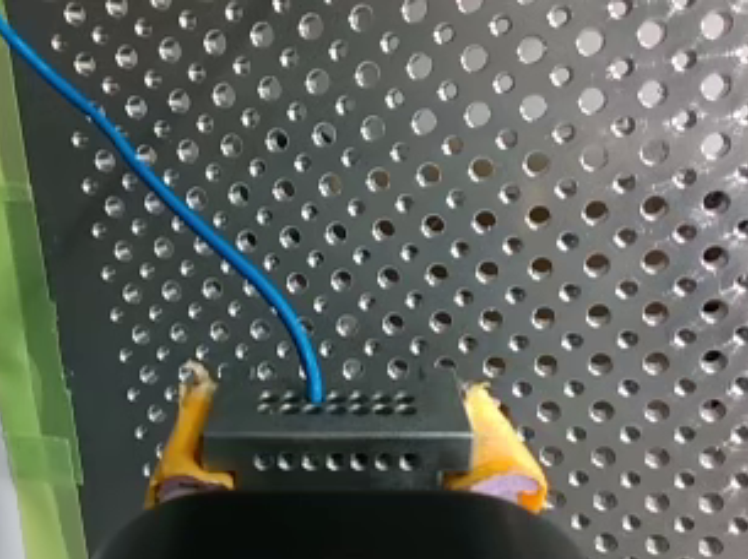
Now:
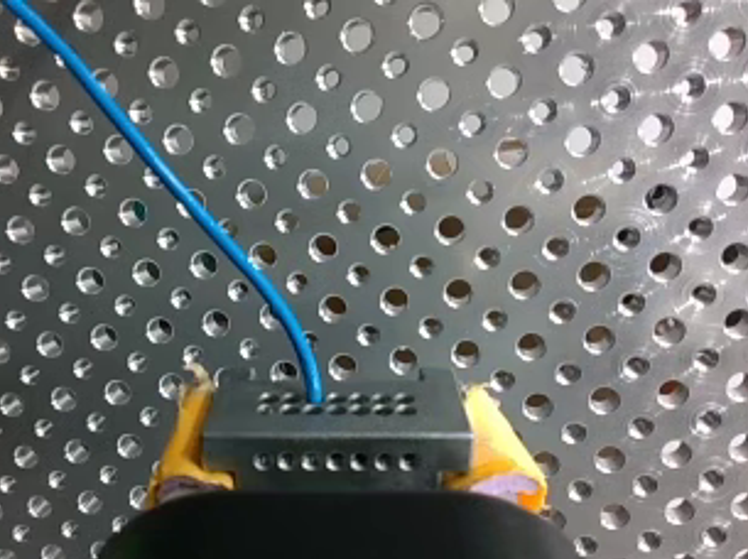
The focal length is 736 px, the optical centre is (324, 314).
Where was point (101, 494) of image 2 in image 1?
hidden
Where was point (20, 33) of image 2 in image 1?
[208, 45]
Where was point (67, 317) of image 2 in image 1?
[226, 268]
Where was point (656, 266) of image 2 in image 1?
[709, 255]
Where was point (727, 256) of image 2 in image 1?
out of view
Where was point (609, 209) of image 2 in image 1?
[672, 208]
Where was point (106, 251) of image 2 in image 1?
[261, 218]
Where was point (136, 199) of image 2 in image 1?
[287, 179]
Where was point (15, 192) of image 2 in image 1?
[195, 169]
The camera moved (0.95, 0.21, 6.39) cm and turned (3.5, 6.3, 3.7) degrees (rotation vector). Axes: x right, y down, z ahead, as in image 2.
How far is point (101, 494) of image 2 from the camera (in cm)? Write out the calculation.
In image 1: hidden, so can't triangulate
Depth ≈ 26.7 cm
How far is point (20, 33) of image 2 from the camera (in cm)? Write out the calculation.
In image 1: (208, 45)
Lens distortion: small
Without the rotation = (208, 45) rotated by (-3.5, -6.3, -3.7) degrees = (111, 100)
Shift in x = 111 - 20 = 91 px
Pixels from centre = 111 - 324 = -213 px
Depth = (focal length * move right - pixels from centre * move ahead) / shift = (736 * 0.95 - (-213) * 6.39) / 91 = (699.2 - (-1361.07)) / 91 = 2060.27 / 91 = 22.6 cm
